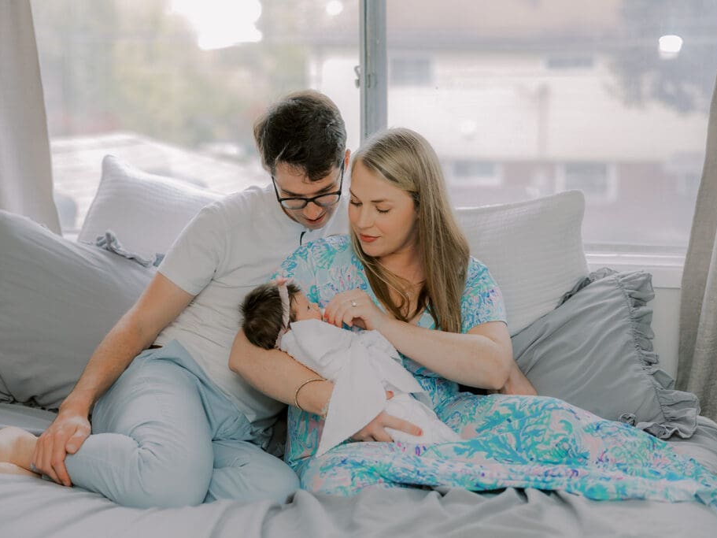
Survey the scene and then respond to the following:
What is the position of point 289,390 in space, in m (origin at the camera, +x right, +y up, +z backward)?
(-0.15, -0.27, -1.76)

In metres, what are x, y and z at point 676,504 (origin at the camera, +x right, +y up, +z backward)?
(0.58, -0.43, -1.44)

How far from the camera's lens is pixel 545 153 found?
278 cm

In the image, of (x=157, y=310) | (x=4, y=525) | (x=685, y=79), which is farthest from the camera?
(x=685, y=79)

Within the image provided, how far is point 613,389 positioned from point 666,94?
3.82ft

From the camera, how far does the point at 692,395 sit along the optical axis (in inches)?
78.9

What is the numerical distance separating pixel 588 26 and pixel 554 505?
71.2 inches

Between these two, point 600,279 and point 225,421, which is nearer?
point 225,421

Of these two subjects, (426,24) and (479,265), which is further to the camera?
(426,24)

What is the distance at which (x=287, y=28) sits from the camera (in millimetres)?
2871

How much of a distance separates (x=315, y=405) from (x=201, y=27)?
1781 millimetres

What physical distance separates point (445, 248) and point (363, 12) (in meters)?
1.16

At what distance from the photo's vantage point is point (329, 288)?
75.5 inches

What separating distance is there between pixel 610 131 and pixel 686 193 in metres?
0.33

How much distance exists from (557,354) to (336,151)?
0.80 metres

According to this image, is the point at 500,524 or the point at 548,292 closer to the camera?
the point at 500,524

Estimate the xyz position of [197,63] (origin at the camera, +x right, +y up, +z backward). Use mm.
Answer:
(-610, 776, -2973)

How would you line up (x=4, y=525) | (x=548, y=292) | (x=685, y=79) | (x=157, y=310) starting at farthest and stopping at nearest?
1. (x=685, y=79)
2. (x=548, y=292)
3. (x=157, y=310)
4. (x=4, y=525)

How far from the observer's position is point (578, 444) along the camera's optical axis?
162 cm

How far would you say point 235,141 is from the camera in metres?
3.04

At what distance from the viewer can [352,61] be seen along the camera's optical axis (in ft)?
9.30

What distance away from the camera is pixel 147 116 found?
3.08 m

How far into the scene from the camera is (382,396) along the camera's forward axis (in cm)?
167
